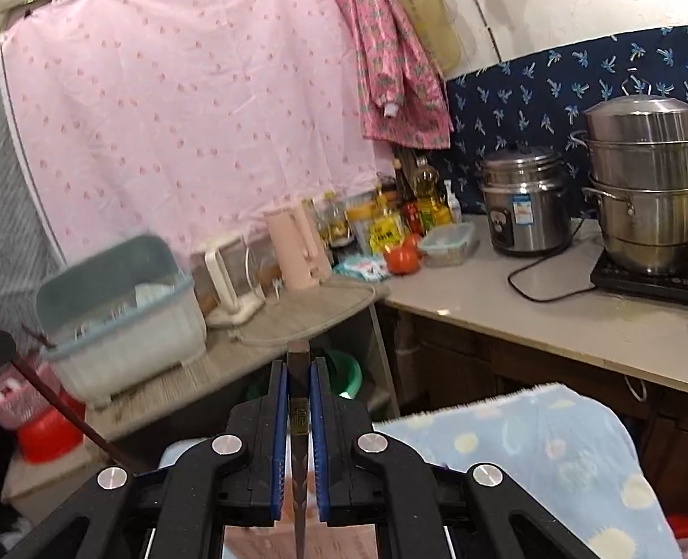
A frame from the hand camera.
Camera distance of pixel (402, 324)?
about 42.7in
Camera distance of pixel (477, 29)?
about 40.2in
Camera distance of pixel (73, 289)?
about 29.7in
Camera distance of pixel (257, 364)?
about 29.9in
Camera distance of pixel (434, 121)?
about 47.6in
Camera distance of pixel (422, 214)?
about 46.6in
